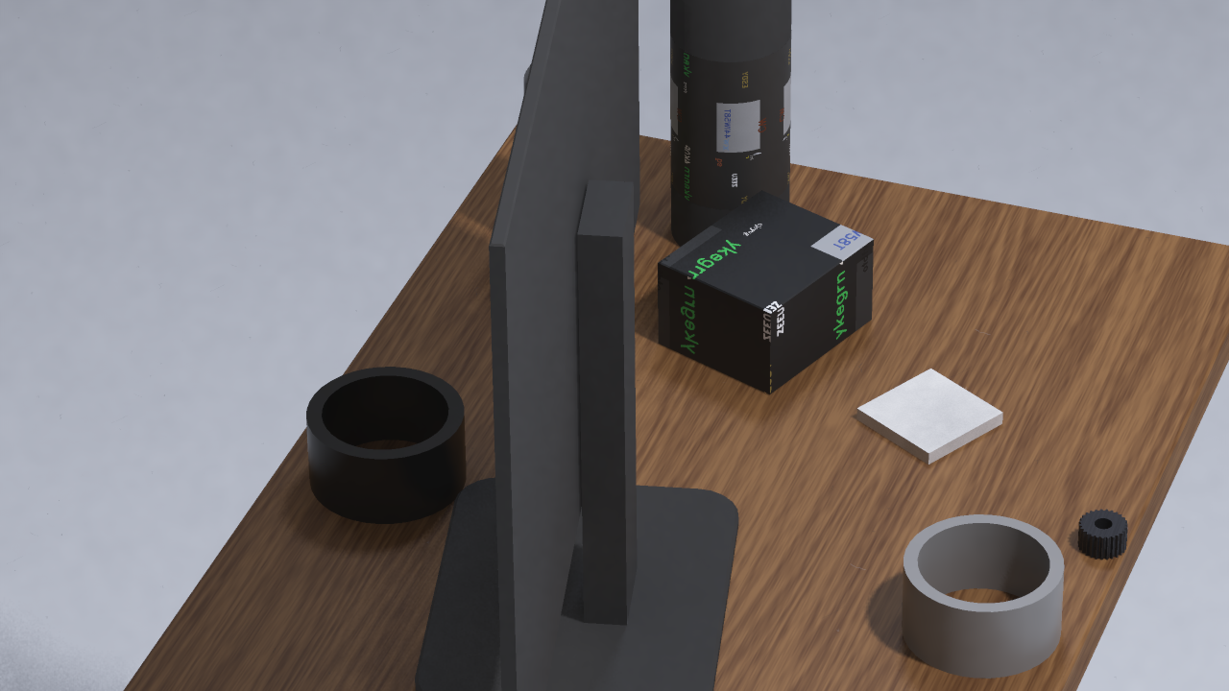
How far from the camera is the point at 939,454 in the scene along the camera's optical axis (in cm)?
319.5

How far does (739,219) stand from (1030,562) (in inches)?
13.89

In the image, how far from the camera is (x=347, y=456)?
10.255 ft

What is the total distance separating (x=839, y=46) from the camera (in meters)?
5.269

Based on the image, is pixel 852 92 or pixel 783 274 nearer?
pixel 783 274

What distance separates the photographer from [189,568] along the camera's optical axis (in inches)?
180.28

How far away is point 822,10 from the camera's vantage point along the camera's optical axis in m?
5.326

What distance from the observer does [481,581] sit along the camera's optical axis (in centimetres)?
308.6

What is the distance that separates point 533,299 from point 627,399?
0.894 feet

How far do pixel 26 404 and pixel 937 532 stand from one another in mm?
1869

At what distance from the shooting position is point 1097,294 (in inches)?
131.43

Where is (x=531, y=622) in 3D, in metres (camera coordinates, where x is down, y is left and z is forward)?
(0.146, 0.044, 2.788)

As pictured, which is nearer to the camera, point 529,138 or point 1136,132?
point 529,138

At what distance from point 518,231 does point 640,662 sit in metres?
0.460

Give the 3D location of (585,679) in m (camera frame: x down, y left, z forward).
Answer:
(0.190, 0.017, 3.010)

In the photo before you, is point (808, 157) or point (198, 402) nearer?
point (198, 402)

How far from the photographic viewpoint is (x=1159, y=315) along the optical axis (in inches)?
130.65
